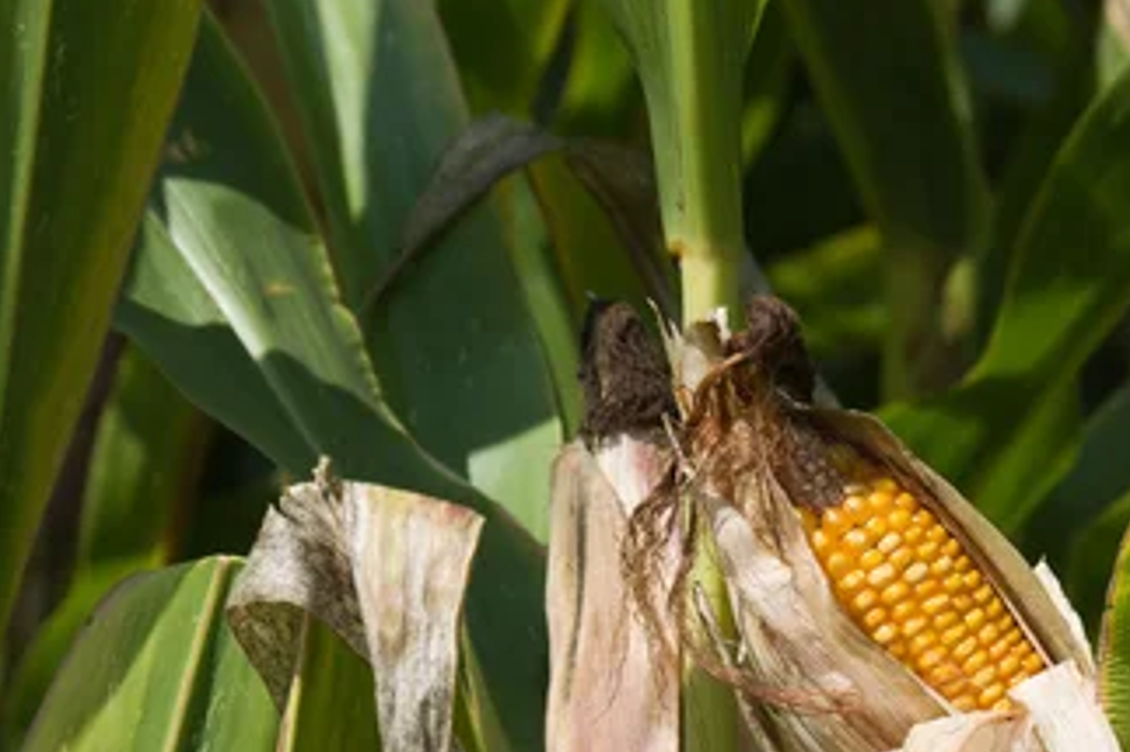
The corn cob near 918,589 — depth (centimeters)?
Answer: About 88.5 centimeters from the camera.
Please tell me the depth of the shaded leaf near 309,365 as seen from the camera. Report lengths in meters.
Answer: Approximately 1.172 meters.
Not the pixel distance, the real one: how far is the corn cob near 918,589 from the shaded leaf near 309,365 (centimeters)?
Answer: Just about 34.8 centimeters.
